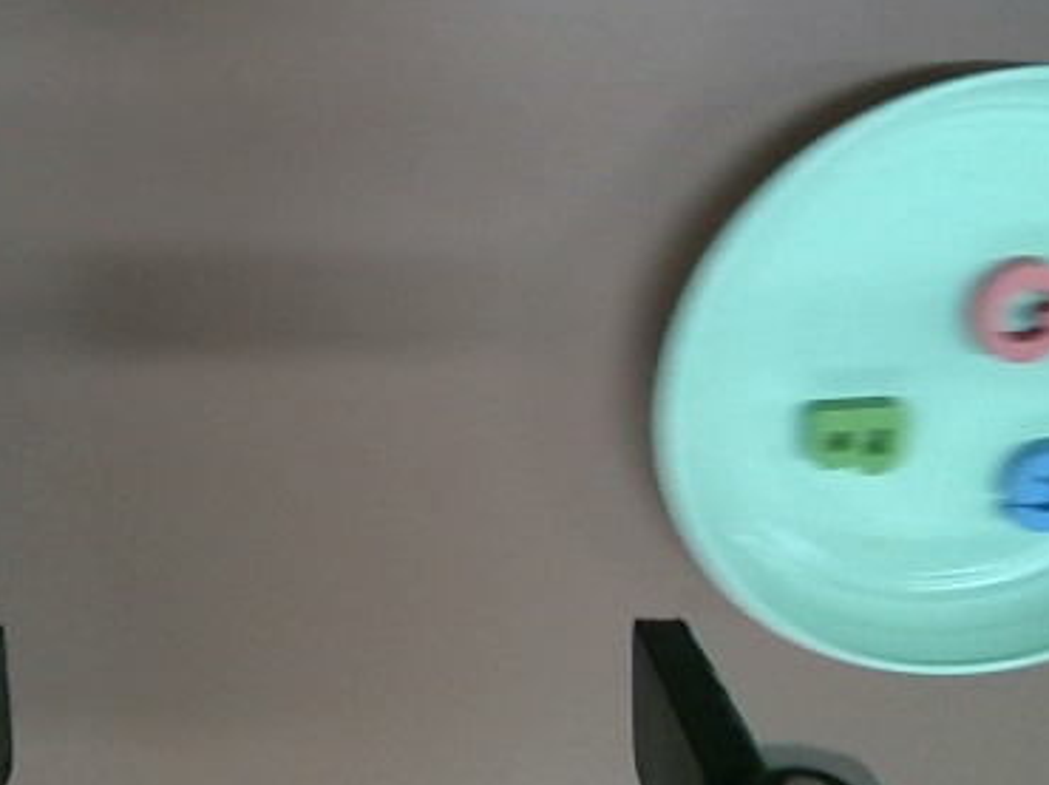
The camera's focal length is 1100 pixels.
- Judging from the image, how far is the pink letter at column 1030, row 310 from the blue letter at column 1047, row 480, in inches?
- About 2.3 inches, straight-line.
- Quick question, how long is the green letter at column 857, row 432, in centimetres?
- Best guess, 3.4 centimetres.
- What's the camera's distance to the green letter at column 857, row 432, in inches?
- The green letter at column 857, row 432 sits about 13.5 inches away.
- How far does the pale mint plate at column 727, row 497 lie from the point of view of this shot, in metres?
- Roughly 0.347 metres.
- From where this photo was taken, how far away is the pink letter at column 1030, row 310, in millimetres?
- I'd estimate 333 millimetres.
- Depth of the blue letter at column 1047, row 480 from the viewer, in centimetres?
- That's 34.7 centimetres.
